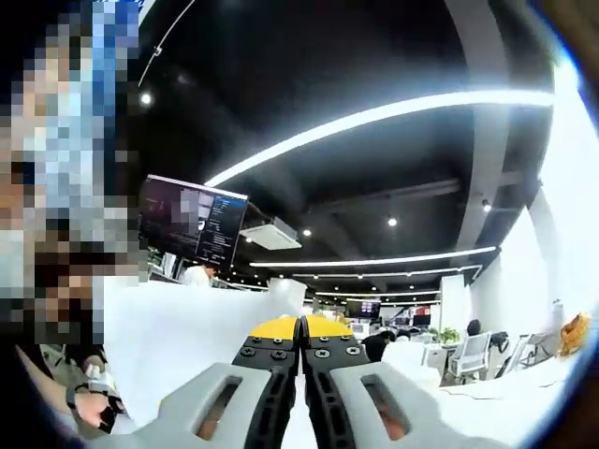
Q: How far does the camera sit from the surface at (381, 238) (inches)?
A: around 141.3in
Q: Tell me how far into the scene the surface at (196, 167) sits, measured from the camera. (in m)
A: around 2.834m
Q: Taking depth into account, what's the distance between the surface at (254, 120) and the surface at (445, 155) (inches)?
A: around 91.0in
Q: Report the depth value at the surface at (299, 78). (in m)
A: around 1.498m
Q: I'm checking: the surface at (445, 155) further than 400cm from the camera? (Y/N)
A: N
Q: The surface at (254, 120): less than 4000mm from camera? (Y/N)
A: Y
